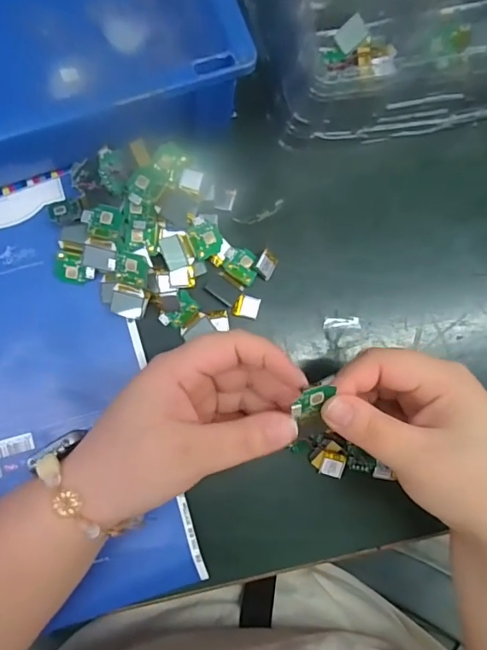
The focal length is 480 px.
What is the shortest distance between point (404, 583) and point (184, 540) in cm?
25.9

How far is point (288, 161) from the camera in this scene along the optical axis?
1.123 feet

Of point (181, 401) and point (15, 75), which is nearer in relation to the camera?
point (181, 401)

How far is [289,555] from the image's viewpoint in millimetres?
315

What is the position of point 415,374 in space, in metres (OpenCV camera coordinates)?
(0.086, 0.026, 0.243)

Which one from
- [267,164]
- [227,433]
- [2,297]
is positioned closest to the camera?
[227,433]

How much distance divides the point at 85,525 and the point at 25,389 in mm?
111

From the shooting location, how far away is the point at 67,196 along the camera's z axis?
0.318 m

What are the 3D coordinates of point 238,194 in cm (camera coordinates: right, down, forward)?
(-0.4, -8.6, 33.1)

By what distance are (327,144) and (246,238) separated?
8.7 centimetres

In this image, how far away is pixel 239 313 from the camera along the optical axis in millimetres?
321

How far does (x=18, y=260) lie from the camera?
0.308 meters

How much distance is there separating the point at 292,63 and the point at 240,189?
77 millimetres

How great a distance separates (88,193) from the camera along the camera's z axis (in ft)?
1.038

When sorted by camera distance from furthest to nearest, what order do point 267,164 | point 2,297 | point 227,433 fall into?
point 267,164 > point 2,297 > point 227,433

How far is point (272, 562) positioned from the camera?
1.024 ft

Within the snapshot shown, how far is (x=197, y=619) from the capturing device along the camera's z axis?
1.142 feet

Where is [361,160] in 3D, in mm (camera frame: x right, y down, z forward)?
(81, -111, 344)

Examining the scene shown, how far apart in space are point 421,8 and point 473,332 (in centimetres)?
20.8

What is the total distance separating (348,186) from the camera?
34.0cm

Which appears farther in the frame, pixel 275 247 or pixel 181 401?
pixel 275 247

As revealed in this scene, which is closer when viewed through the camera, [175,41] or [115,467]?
[115,467]

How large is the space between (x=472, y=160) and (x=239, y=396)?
0.242 meters
